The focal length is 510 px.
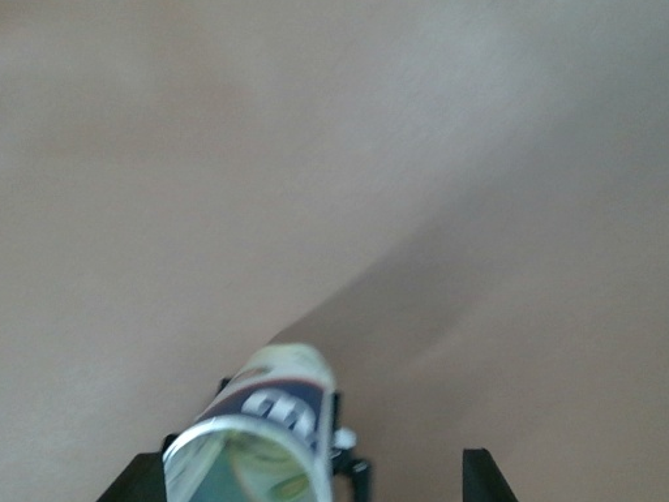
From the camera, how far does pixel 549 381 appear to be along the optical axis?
1.365 feet

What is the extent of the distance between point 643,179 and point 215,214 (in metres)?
0.355

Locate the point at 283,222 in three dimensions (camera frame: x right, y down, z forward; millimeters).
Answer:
(-41, -23, 412)

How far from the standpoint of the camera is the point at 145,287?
1.348ft

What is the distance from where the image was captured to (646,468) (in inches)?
16.46

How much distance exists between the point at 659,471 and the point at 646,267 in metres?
0.178

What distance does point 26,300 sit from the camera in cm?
40.9

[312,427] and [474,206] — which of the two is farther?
[474,206]

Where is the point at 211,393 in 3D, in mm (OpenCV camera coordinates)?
(-101, 117, 413)

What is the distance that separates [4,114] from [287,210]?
234 mm

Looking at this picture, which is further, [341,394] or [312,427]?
[341,394]

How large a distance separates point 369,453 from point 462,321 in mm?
135

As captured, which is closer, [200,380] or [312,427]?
[312,427]

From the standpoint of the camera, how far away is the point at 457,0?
41.2 centimetres

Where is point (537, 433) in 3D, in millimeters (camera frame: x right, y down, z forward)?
(173, 156, 417)

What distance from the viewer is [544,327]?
41.6 cm

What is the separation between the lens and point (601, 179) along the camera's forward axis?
415 millimetres

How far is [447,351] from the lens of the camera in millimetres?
415

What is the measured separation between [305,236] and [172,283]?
114mm

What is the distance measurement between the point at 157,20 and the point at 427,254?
0.933ft

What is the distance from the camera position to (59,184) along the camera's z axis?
1.340 ft
